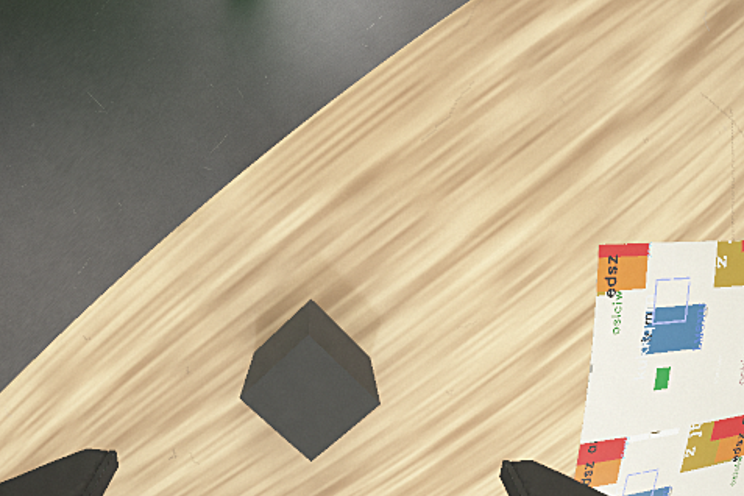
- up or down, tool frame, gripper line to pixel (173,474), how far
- down 6.3 cm
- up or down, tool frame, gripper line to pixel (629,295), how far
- up 1.2 cm
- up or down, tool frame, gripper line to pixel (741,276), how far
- up 2.1 cm
